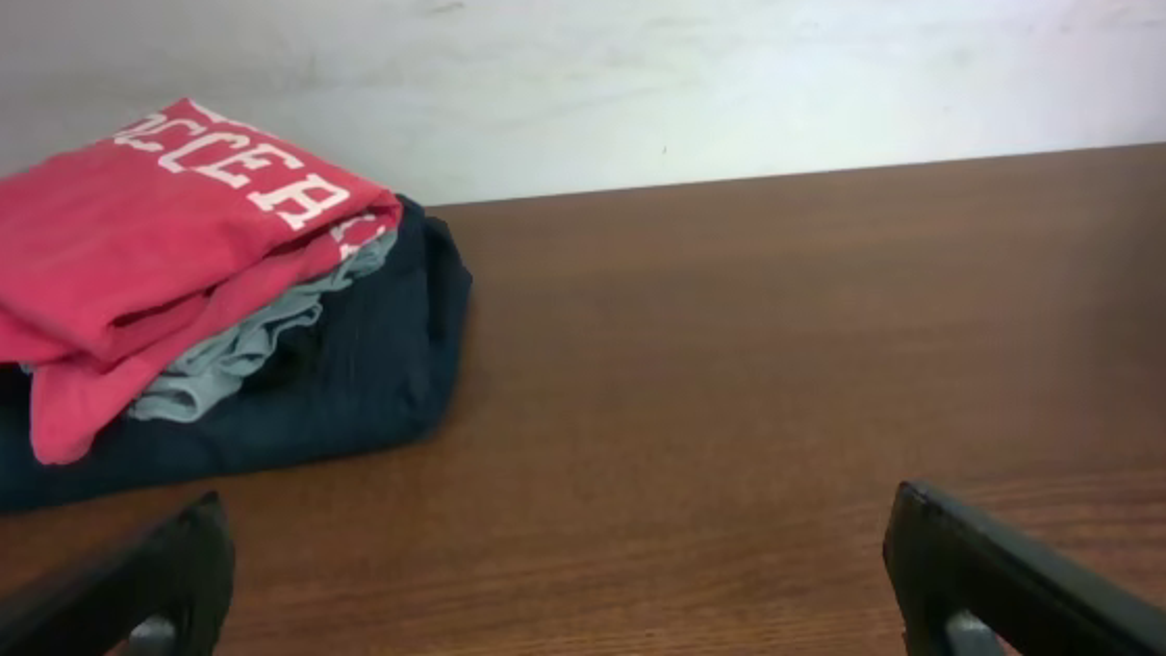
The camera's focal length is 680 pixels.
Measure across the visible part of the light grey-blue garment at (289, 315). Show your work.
Real size ≈ 18.2 cm
Edges: (141, 420), (395, 241)
Apparent size = √((395 − 141)² + (420 − 241)²) = 311 px
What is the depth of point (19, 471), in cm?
31.5
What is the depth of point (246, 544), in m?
0.30
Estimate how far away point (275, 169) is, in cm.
38.8
